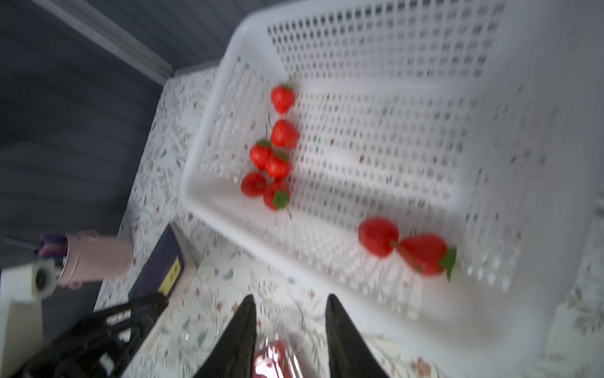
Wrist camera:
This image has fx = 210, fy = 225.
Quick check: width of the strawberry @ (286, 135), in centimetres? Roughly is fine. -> Approximately 4 centimetres.
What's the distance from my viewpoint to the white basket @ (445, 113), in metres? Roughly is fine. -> Approximately 0.24 metres.
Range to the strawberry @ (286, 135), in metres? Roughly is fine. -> Approximately 0.31 metres.
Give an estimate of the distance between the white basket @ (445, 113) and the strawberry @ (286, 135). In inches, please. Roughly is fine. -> Approximately 8 inches.
